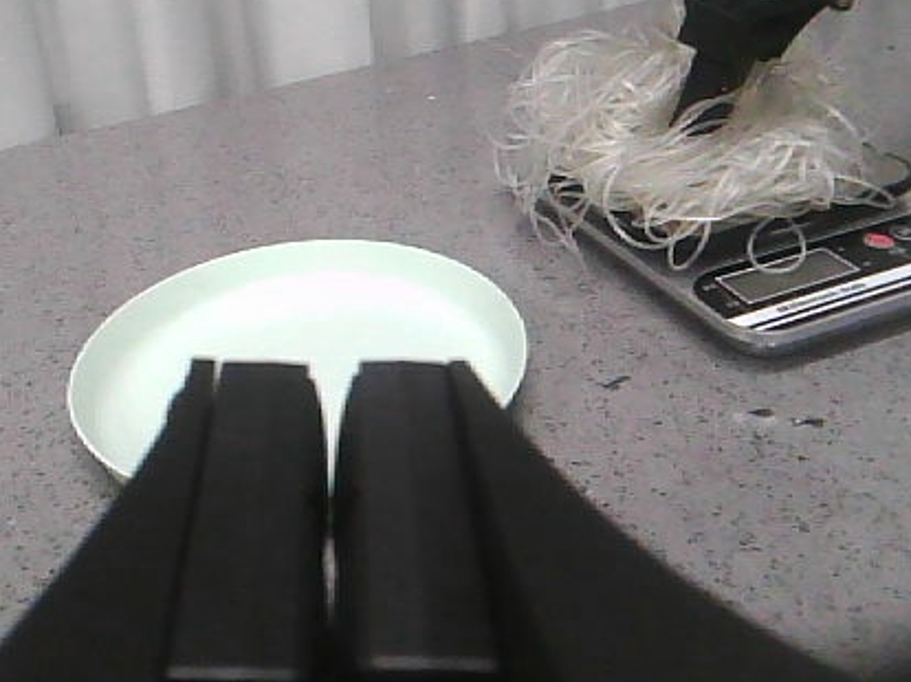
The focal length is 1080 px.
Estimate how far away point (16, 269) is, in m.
0.575
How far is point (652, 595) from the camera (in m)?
0.073
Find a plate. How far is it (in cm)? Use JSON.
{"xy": [322, 304], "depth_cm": 49.8}
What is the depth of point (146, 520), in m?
0.083
